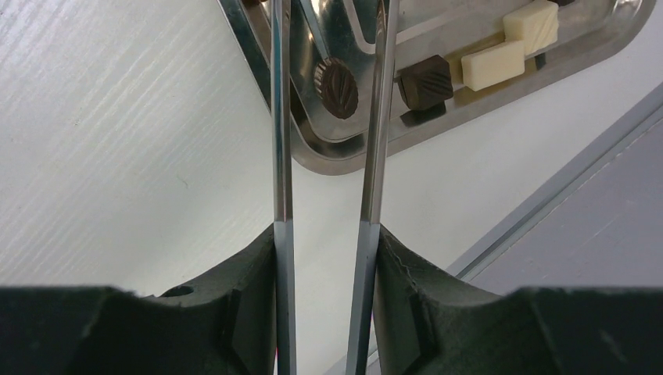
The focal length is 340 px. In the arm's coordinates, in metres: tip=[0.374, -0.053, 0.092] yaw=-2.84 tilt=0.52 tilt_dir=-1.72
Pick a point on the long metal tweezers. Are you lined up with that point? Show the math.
Long metal tweezers: at (364, 277)
Spot straight below the gripper: (296, 164)
Error right in the image ≈ 0.003 m
Error up in the image ≈ 0.003 m
Image right, in the arm's axes = (cos(yaw), sin(yaw)) = (cos(-2.84), sin(-2.84)) = (-0.955, -0.297)
Image up, in the arm's axes = (-sin(yaw), cos(yaw)) = (0.297, -0.955)
Move = error right × image right + error up × image up = 0.003 × (-0.955, -0.297) + 0.003 × (0.297, -0.955) = (-0.002, -0.004) m
New position = tip + move = (0.374, -0.053) + (-0.002, -0.004) = (0.372, -0.057) m
Length of the move = √((-0.002)² + (-0.004)²) = 0.004 m
Lined up (within 0.02 m)? 0.004 < 0.02, so yes
